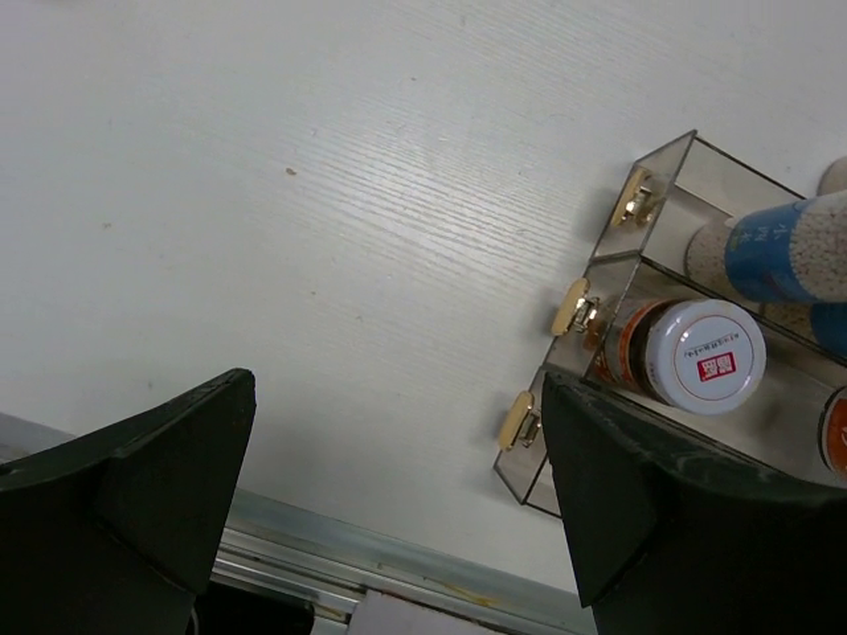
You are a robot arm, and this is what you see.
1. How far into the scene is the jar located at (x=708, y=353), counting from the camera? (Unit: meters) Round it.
Approximately 0.27 meters
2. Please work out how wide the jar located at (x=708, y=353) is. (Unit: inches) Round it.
Approximately 2 inches
